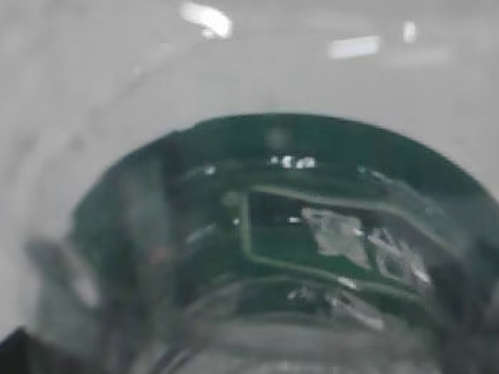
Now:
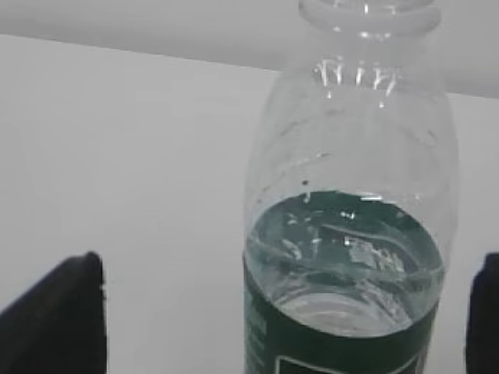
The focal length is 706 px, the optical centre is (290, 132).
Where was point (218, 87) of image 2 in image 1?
[130, 16]
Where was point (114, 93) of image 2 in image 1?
out of view
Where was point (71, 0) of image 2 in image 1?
out of view
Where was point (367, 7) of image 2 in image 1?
out of view
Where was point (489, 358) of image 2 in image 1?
on the gripper
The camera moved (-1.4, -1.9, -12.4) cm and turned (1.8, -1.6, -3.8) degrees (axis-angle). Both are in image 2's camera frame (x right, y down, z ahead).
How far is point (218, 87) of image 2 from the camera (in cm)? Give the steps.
In image 1: (130, 16)
Lens distortion: small
Corrected for the turn = (130, 16) rotated by (-1.8, 1.6, 3.8) degrees = (159, 30)
Disparity in x = 159 - 218 = -59 px
Pixels from centre = 159 - 290 = -131 px
Depth = (focal length × move right - pixels from centre × move ahead) / disparity = (706 × (-1.4) - (-131) × (-12.4)) / (-59) = (-988.4 - 1624.4) / (-59) = -2612.8 / (-59) = 44.3 cm
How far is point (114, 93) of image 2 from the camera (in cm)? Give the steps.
In image 1: out of view, so can't triangulate
Estimated depth ≈ 44.2 cm
